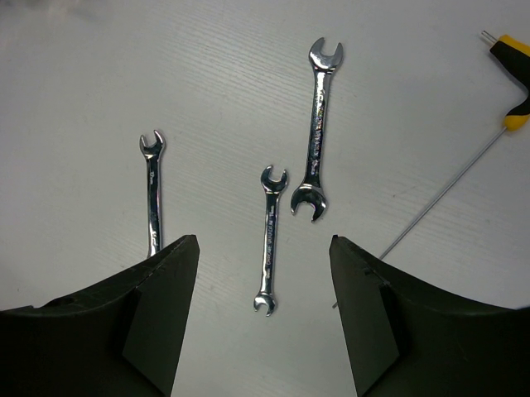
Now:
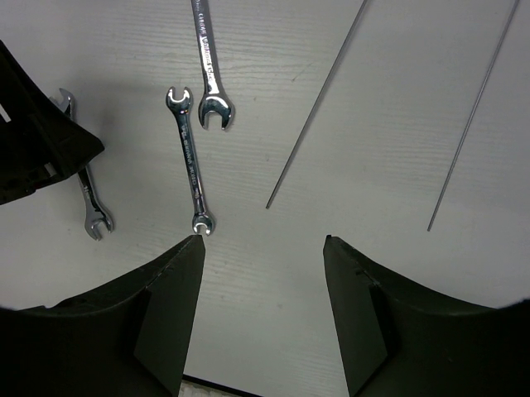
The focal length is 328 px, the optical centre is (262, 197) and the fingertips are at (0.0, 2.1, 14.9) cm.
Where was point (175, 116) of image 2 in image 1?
[267, 194]
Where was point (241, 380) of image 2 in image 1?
out of view
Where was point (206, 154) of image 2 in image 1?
[287, 238]
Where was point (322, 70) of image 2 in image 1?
[424, 195]
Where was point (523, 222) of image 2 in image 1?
out of view
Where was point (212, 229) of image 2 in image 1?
[273, 311]
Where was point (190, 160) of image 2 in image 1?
[270, 240]
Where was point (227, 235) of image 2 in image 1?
[286, 320]
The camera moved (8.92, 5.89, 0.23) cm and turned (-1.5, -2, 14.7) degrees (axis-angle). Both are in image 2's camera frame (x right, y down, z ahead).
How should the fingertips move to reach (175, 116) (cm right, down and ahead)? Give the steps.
Match in image 1: (267, 194)
Lens distortion: small
Without the rotation = (267, 194) rotated by (1.5, 2, -14.7) degrees = (276, 183)
Disparity in x = 276 - 175 = 101 px
Pixels from centre = 276 - 262 = 14 px
Depth = (focal length * move right - pixels from centre * move ahead) / disparity = (328 * 8.92 - 14 * 0.23) / 101 = (2925.76 - 3.22) / 101 = 2922.54 / 101 = 28.9 cm
Right of the camera = (x - centre x) * depth / focal length = (175 - 262) * 28.9 / 328 = -7.7 cm
Down from the camera = (y - centre y) * depth / focal length = (116 - 197) * 28.9 / 328 = -7.1 cm
Offset = (right, down, depth) - fingertips = (-7.7, -7.1, 28.9) - (0.0, 2.1, 14.9) = (-7.7, -9.2, 14.0) cm
Between the fingers? no
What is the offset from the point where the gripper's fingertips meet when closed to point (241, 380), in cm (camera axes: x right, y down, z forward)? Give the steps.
Match in image 1: out of view, so can't triangulate
Depth ~ 30.2 cm
Right of the camera ~ -1.9 cm
Down from the camera ~ 17.1 cm
Offset = (right, down, depth) - fingertips = (-1.9, 17.1, 30.2) - (0.0, 2.1, 14.9) = (-1.9, 15.0, 15.3) cm
Between the fingers? no
